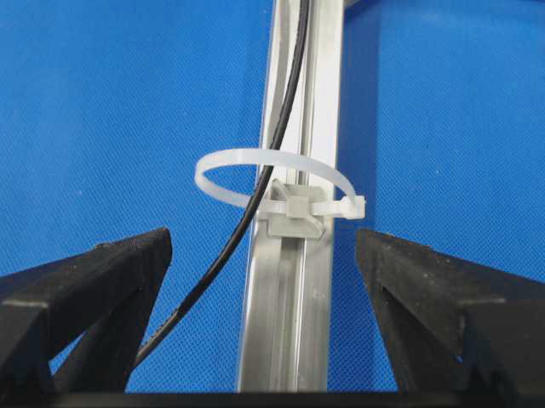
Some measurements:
The estimated depth of the spot at pixel (x=364, y=139) from the camera is 249 millimetres.
Measured from the camera, the spot at pixel (x=52, y=186) sits behind the spot at pixel (x=294, y=227) by 35 millimetres.
The scene depth at the spot at pixel (x=30, y=44) is 257 millimetres.
A string stretched from the spot at pixel (x=294, y=227) to the spot at pixel (x=438, y=152) would measure 91 millimetres.
The spot at pixel (x=252, y=175) appears at a camera distance of 241 millimetres.
